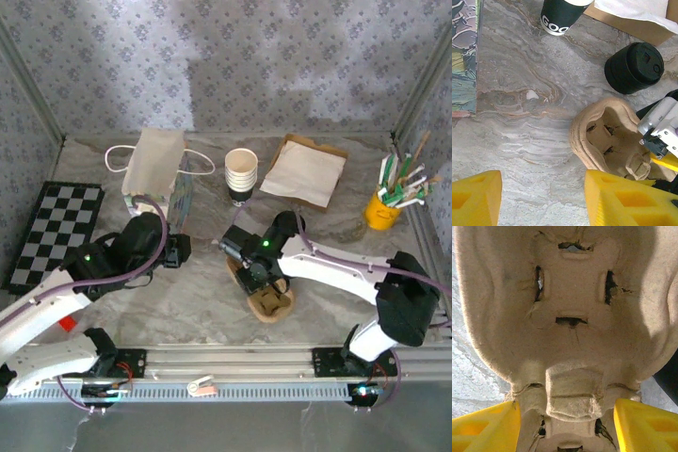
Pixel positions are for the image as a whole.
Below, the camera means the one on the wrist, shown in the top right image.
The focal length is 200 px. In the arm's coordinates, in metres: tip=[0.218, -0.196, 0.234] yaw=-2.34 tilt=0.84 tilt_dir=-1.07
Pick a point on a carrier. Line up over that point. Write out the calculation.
Carrier: pixel (605, 137)
Going straight down, the gripper lands at: (496, 179)
Error right in the picture ≈ 0.169 m
Error up in the picture ≈ 0.064 m
Picture right, in the arm's axes = (cos(yaw), sin(yaw)) = (cos(-2.34), sin(-2.34)) = (-0.696, -0.718)
Picture up, in the arm's axes = (-sin(yaw), cos(yaw)) = (0.718, -0.696)
Move = error right * picture right + error up * picture up = 0.169 * (-0.696, -0.718) + 0.064 * (0.718, -0.696) = (-0.072, -0.166) m
Target = tip + move = (0.218, -0.196) + (-0.072, -0.166) = (0.146, -0.362) m
Distance to move = sqrt((-0.072)^2 + (-0.166)^2) = 0.181 m
Lined up to begin with (within 0.02 m)? 0.181 >= 0.02, so no
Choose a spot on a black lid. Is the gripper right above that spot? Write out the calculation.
Black lid: pixel (634, 67)
Going straight down, the gripper lands at: (496, 179)
Error right in the picture ≈ 0.218 m
Error up in the picture ≈ 0.183 m
Picture right, in the arm's axes = (cos(yaw), sin(yaw)) = (cos(-2.34), sin(-2.34)) = (-0.696, -0.718)
Picture up, in the arm's axes = (-sin(yaw), cos(yaw)) = (0.718, -0.696)
Move = error right * picture right + error up * picture up = 0.218 * (-0.696, -0.718) + 0.183 * (0.718, -0.696) = (-0.020, -0.284) m
Target = tip + move = (0.218, -0.196) + (-0.020, -0.284) = (0.198, -0.480) m
Distance to move = sqrt((-0.020)^2 + (-0.284)^2) = 0.285 m
Lined up (within 0.02 m)? 0.285 >= 0.02, so no
